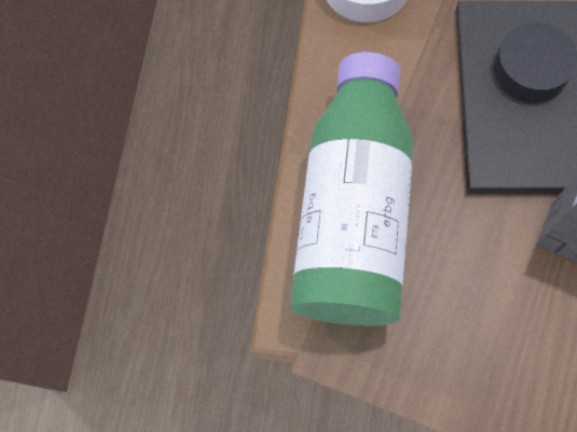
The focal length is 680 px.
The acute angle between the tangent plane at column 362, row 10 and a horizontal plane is 88°.
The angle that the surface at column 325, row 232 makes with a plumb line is 61°.
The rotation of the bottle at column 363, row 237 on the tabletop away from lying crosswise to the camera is 83°.
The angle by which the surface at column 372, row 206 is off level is 18°.
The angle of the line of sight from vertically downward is 19°.
